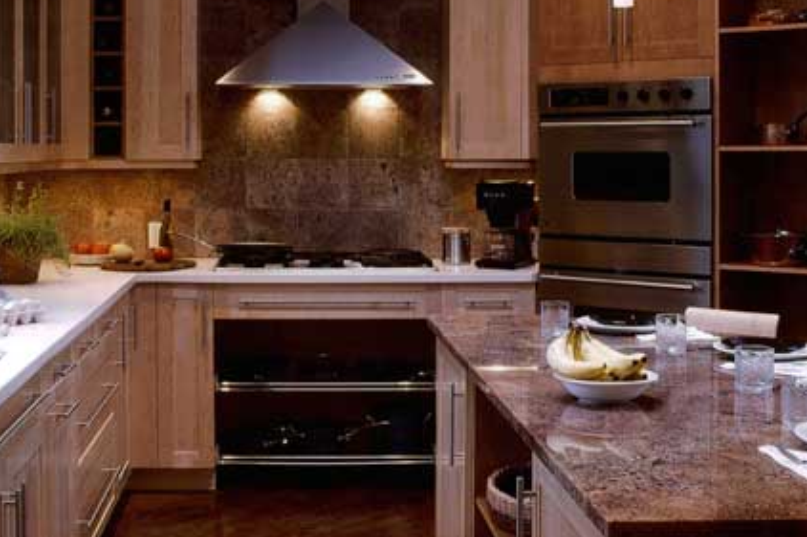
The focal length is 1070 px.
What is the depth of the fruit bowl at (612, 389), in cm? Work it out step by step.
Endpoints: (556, 382), (657, 379)
True size ≈ 21.4 cm
Apparent size = √((657 − 556)² + (382 − 379)²) = 101 px
Depth = focal length × true size / apparent size = 1070 × 21.4 / 101 = 226.7 cm
